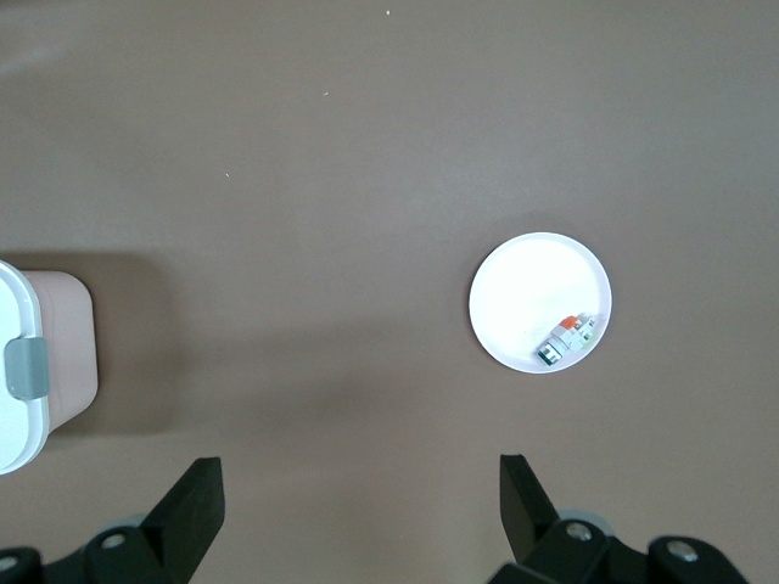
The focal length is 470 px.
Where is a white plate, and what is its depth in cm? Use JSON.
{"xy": [542, 279], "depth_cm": 62.0}
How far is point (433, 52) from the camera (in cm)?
60.1
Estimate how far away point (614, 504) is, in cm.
65.5
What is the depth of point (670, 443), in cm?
64.4
